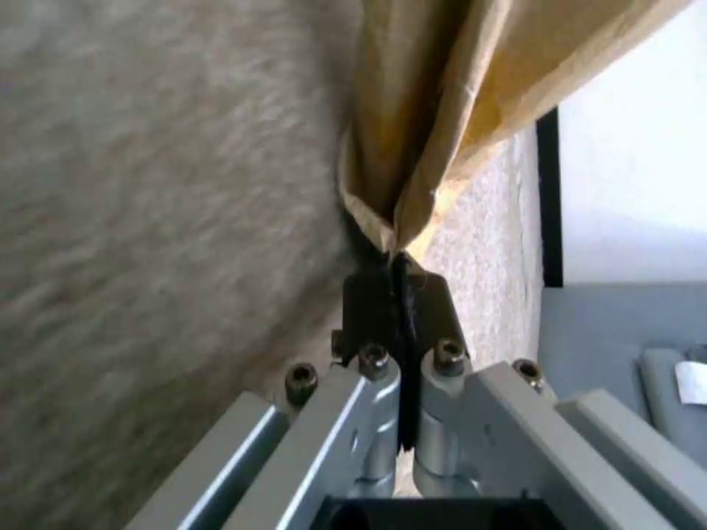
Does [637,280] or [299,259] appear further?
[637,280]

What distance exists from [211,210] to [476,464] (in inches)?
3.17

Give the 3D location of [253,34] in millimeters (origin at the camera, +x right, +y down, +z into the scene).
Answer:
(-29, -51, 104)

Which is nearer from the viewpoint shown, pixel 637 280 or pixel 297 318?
pixel 297 318

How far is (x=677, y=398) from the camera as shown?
58.1 centimetres

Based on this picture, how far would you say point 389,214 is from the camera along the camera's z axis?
0.14 metres

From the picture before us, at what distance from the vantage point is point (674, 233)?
0.80 metres

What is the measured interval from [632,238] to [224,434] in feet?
3.37

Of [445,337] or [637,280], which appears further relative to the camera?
[637,280]

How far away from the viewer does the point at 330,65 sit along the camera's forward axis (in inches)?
5.23

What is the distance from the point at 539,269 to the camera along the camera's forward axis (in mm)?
863

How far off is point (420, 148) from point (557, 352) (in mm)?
764

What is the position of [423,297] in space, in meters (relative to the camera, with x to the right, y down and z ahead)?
(0.023, 0.007, 0.118)

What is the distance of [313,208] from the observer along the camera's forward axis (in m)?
0.12

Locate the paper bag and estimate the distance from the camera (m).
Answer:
[434, 110], 0.123 m

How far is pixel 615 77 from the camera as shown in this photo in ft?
2.44

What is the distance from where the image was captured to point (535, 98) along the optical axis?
0.12m
